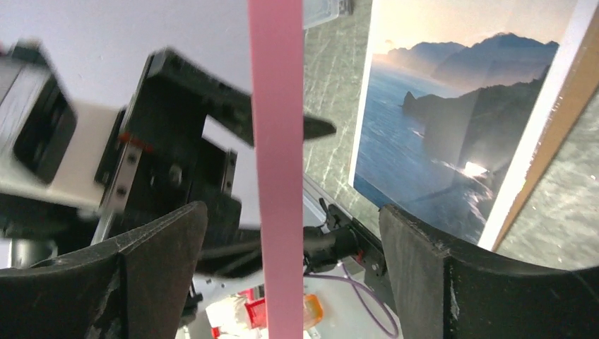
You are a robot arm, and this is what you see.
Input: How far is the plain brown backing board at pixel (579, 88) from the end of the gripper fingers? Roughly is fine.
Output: approximately 306 millimetres
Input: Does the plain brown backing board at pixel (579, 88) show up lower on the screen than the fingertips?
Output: no
